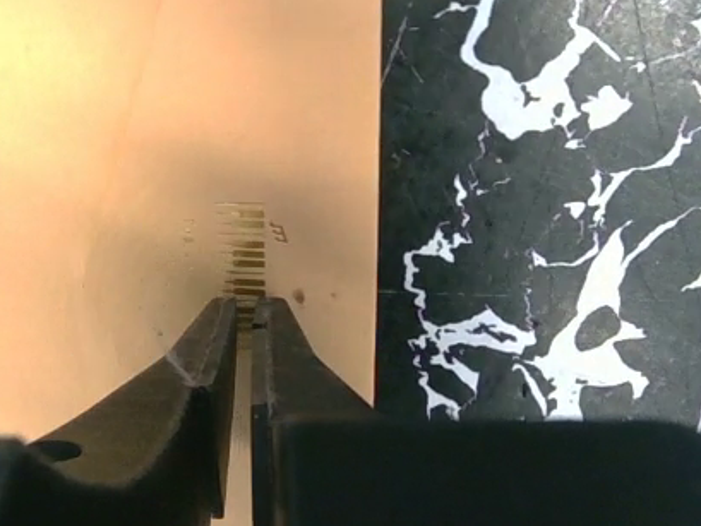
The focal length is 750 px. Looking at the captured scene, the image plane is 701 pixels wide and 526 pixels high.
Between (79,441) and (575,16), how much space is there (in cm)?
10.4

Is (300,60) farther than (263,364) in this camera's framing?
Yes

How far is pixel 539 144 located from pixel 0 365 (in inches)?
4.95

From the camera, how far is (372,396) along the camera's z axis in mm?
156

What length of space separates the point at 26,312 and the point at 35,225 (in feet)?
0.068

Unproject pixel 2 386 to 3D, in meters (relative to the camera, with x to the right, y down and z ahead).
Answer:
(-0.081, 0.029, 0.166)

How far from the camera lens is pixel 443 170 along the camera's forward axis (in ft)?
0.459

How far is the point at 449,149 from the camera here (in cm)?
13.8

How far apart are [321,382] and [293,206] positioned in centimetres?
5.6

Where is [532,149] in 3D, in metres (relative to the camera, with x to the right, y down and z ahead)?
(0.032, -0.021, 0.137)

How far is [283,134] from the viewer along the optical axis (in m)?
0.141

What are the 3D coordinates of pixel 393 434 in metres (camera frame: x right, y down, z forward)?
(0.002, 0.008, 0.034)

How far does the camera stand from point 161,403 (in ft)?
0.288

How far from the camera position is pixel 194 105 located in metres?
0.141

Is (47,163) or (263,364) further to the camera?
(47,163)

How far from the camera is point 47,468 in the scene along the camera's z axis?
33 millimetres

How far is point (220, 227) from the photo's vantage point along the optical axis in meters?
0.149

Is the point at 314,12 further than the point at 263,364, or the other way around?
the point at 314,12

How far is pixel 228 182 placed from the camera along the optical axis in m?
0.146

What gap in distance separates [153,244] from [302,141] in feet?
0.126

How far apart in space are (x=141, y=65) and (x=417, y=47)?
53mm
